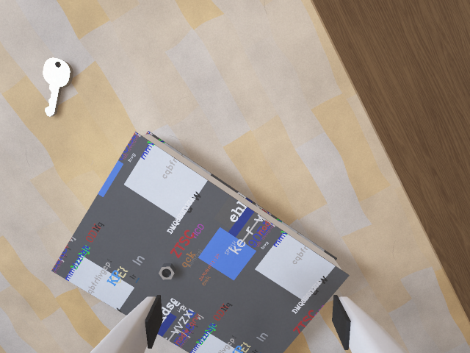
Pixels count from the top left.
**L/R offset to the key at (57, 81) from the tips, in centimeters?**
Left 13.2 cm.

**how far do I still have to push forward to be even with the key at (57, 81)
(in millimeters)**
90 mm.

